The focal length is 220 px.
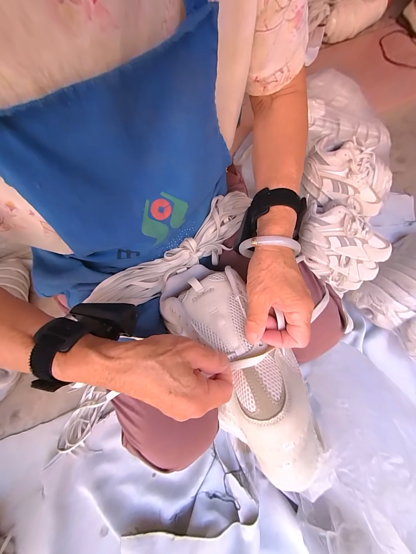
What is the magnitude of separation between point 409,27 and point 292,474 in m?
2.164

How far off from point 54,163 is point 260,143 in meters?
0.227

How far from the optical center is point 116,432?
24.54 inches

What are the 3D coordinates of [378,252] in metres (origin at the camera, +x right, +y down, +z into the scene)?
(0.407, -0.058, 0.522)

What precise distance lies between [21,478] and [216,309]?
80.5 cm

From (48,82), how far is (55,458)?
800 mm

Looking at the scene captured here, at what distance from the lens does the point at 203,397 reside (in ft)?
0.594

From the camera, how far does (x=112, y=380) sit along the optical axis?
174 millimetres

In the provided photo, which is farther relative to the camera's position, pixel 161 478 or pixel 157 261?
pixel 161 478

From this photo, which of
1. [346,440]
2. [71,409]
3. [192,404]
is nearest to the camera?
[192,404]

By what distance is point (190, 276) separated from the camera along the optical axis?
1.048ft

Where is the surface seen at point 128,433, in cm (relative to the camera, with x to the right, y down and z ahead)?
(-9.3, 18.4, 25.7)

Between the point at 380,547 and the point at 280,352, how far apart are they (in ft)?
0.921

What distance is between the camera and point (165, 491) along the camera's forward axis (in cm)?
56.6

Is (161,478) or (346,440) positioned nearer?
(346,440)

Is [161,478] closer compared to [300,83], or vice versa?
[300,83]

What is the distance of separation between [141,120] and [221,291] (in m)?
0.188

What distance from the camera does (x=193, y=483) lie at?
55.8cm

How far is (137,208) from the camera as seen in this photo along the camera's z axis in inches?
9.73

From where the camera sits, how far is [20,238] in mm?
255

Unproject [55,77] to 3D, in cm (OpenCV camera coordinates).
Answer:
(-9.7, -12.8, 14.0)

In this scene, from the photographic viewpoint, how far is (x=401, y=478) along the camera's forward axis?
0.932ft

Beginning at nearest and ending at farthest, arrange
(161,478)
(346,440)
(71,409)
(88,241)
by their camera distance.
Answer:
(88,241)
(346,440)
(161,478)
(71,409)
